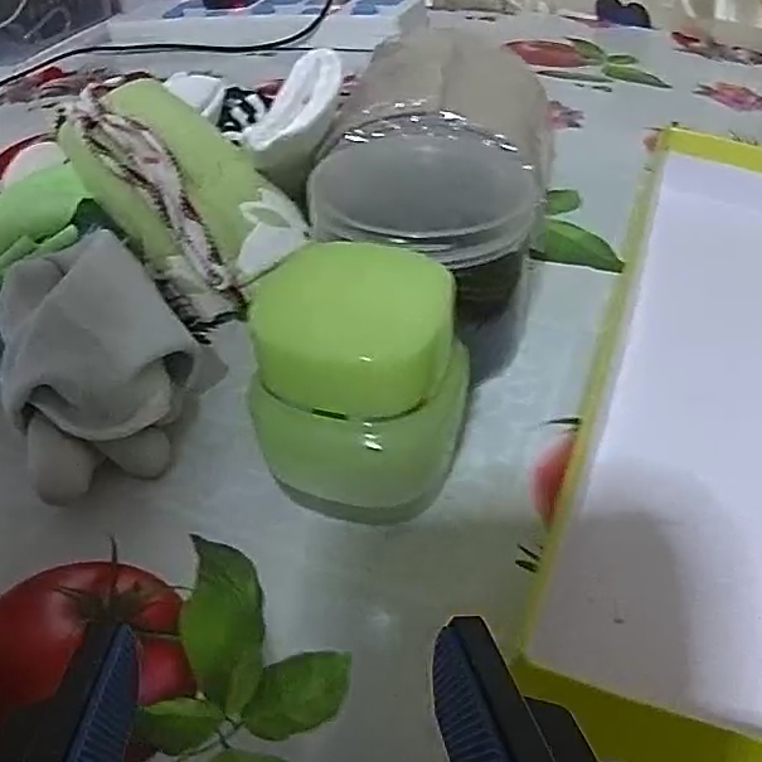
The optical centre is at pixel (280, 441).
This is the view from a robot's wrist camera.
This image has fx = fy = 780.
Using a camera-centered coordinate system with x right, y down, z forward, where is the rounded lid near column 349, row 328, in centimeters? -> 1.6, -2.6, 17.7
